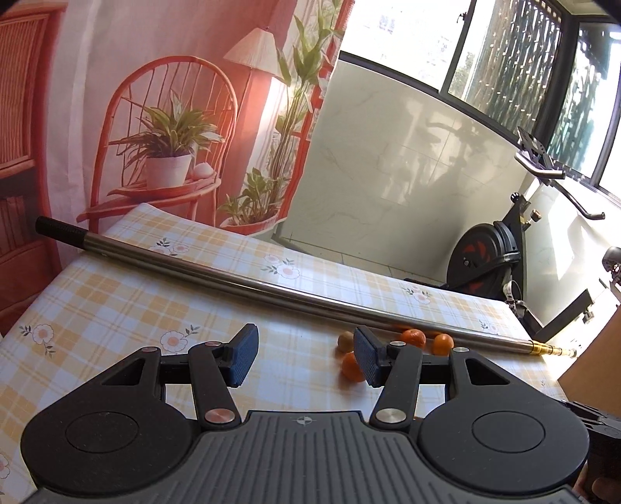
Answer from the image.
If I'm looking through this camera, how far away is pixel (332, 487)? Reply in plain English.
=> Along the camera's viewing axis, pixel (332, 487) is 40 millimetres out.
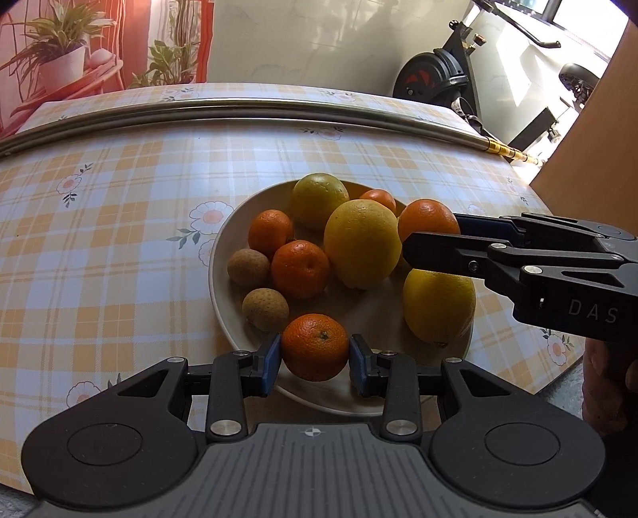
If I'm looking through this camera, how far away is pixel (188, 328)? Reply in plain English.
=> Along the camera's viewing axis, pixel (188, 328) is 182 millimetres out.
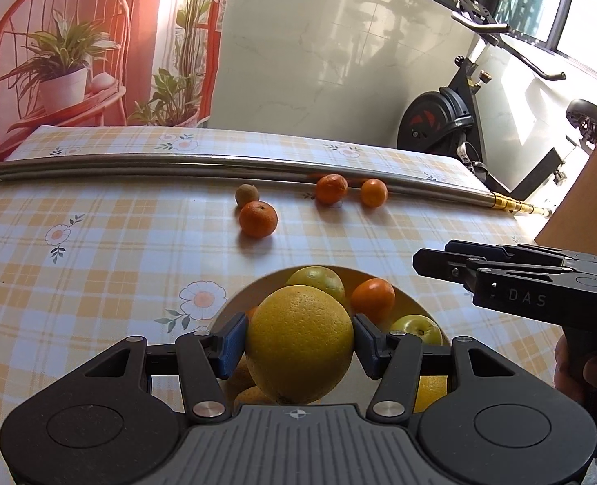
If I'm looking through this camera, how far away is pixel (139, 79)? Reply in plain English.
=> Along the camera's viewing axis, pixel (139, 79) is 713 millimetres out.
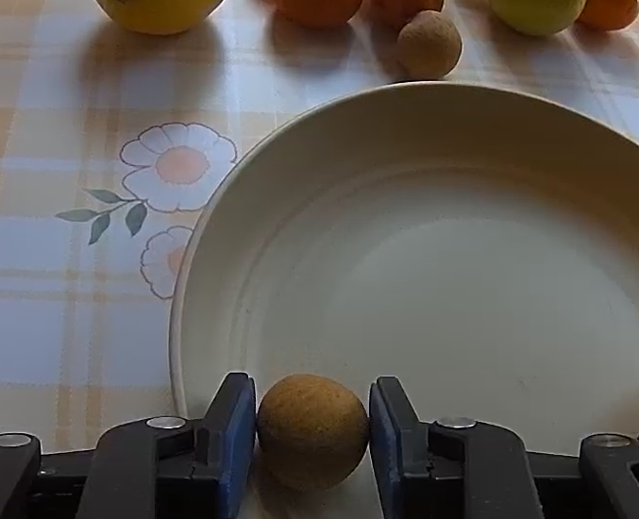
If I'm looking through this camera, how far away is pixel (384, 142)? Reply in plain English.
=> Along the camera's viewing axis, pixel (384, 142) is 227 millimetres out.
